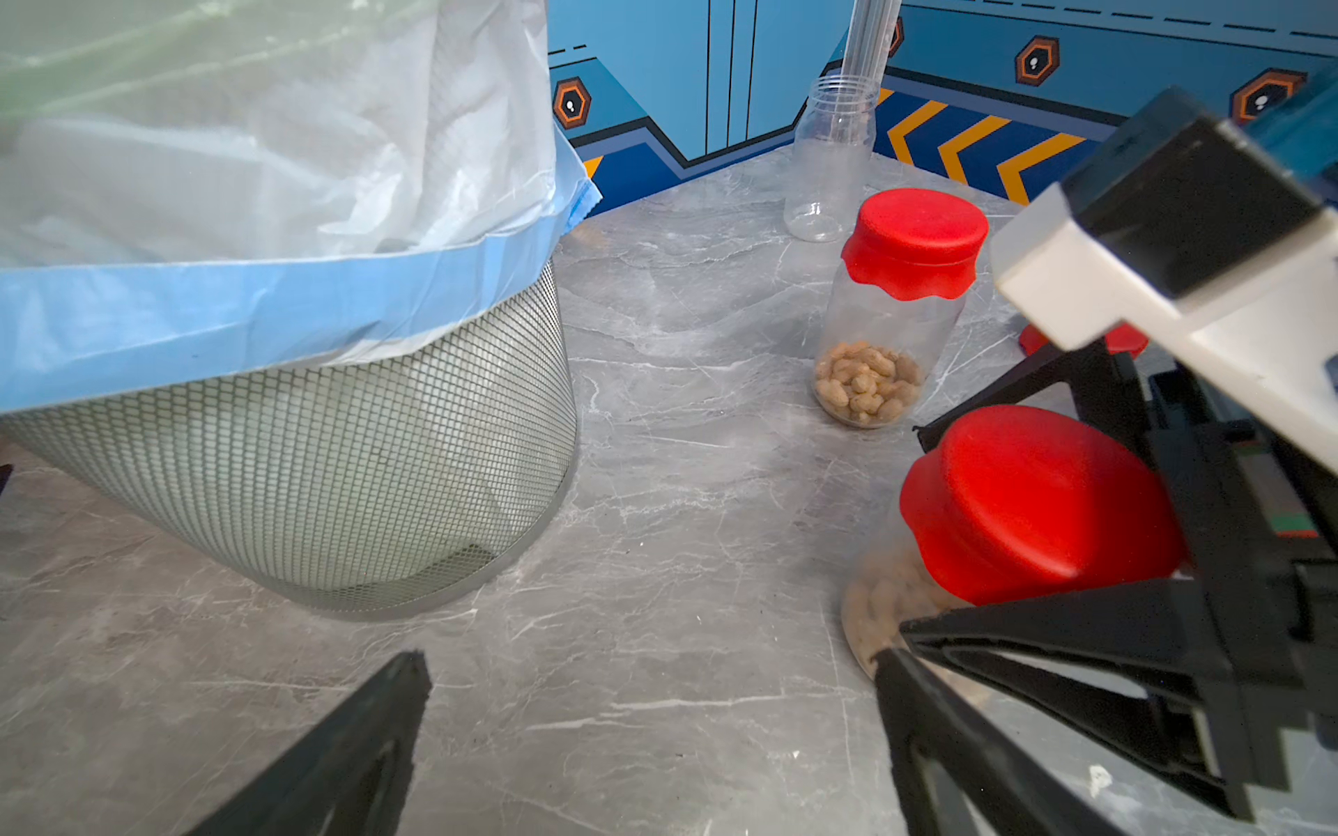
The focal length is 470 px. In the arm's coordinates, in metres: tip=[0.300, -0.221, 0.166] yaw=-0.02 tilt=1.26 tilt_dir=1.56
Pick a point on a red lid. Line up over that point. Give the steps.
Red lid: pixel (913, 248)
Spot straight below the gripper: (666, 803)
Gap right in the image ~ 0.135 m
Gap up in the image ~ 0.196 m
Image right, in the arm's axes = (cos(yaw), sin(yaw)) = (cos(-0.02), sin(-0.02)) = (1.000, -0.020)
Image up, in the arm's axes = (-sin(yaw), cos(yaw)) = (0.020, 1.000)
Move = gap right * image right + gap up * image up = 0.135 * (1.000, -0.020) + 0.196 * (0.020, 1.000) = (0.139, 0.193) m
Target = tip + move = (0.300, -0.221) + (0.139, 0.193) = (0.439, -0.028) m
Length of the move = sqrt(0.139**2 + 0.193**2) = 0.238 m
Already lined up (within 0.02 m)? 0.238 >= 0.02, so no
